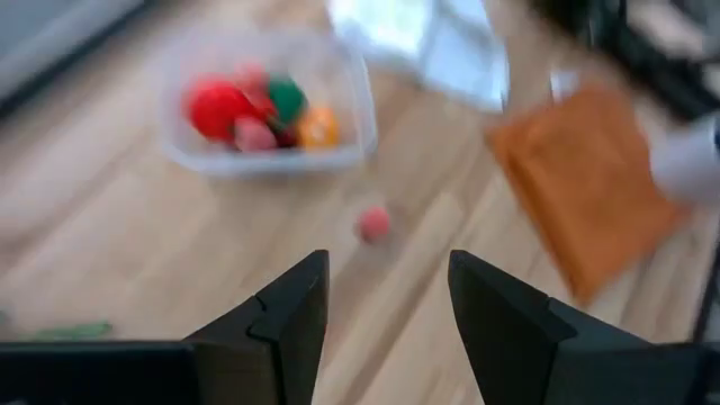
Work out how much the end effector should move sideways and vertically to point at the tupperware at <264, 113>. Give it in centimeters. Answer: left 10.2 cm / up 2.1 cm
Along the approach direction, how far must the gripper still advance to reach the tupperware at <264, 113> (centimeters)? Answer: around 25.2 cm
